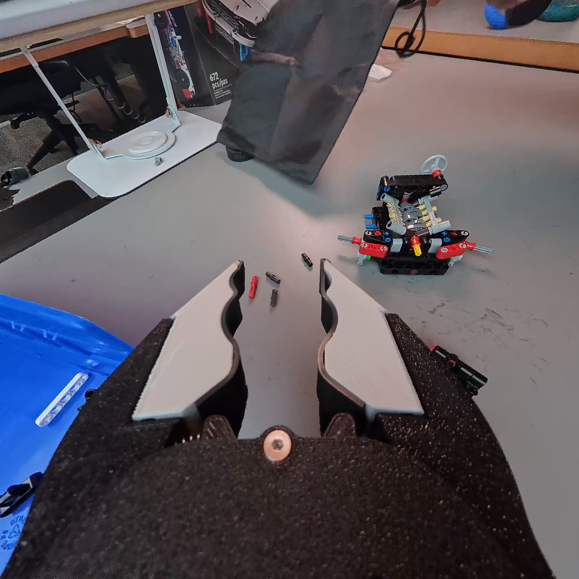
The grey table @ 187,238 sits 10.8 in from the camera.
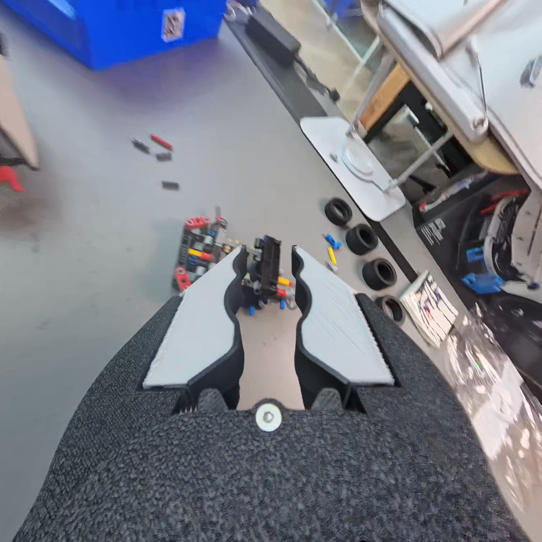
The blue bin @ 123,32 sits 9.8 in from the camera.
